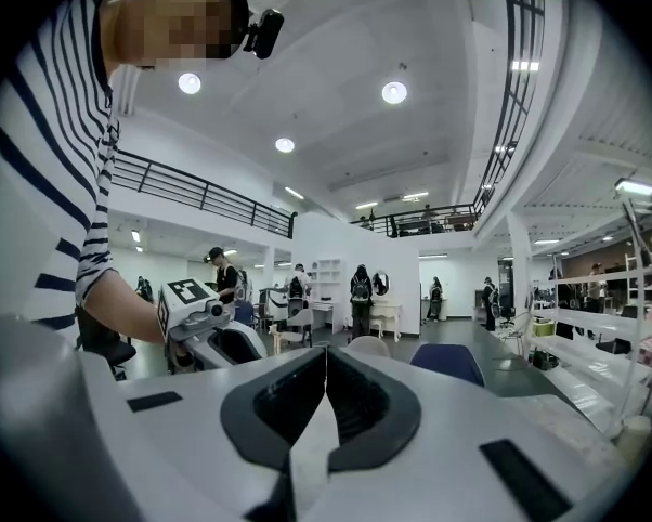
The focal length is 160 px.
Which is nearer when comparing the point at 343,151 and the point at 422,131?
the point at 422,131

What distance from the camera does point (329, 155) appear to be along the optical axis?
18.205 feet

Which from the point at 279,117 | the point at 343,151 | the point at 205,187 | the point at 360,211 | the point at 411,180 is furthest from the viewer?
the point at 360,211

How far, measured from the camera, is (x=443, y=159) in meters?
4.924

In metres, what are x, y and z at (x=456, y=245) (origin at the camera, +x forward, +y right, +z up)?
(4.117, 3.882, 0.496)

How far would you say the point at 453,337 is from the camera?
2952 mm

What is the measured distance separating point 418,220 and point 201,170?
22.369 feet

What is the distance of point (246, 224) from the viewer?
14.227ft

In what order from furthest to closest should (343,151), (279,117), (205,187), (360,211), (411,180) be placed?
(360,211)
(411,180)
(343,151)
(279,117)
(205,187)

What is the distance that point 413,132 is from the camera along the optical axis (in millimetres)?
4177

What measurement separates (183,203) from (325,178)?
5.500 metres

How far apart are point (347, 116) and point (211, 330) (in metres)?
5.843

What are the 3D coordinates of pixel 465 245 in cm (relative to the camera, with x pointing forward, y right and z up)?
(397.8, 410.7, 49.6)

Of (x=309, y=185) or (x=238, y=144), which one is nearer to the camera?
(x=238, y=144)

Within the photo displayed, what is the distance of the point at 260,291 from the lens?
393.0cm

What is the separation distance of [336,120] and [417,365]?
19.387 feet

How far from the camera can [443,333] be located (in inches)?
130.42

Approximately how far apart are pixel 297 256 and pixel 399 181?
18.068ft

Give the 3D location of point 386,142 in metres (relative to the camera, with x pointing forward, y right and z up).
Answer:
(4.756, 2.043, 4.079)

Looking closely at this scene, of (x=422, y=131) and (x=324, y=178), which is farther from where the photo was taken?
(x=324, y=178)

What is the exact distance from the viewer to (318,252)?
15.905 feet

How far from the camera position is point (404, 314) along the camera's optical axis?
3.410m

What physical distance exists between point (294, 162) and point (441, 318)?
7.723 m
